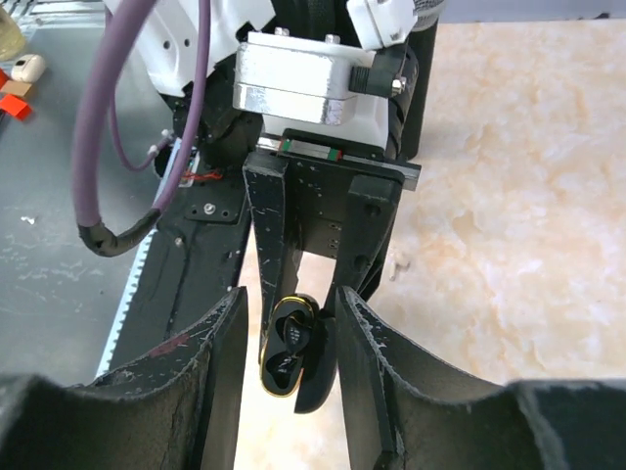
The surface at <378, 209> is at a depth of 7.6 in.
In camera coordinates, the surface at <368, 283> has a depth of 10.3 in.
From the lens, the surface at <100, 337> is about 18.3 in away.
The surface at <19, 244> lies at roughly 21.0 in from the camera.
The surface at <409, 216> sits 19.0 in from the camera.
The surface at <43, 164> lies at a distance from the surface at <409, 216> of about 20.1 in.
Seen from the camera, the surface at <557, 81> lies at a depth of 21.2 in.
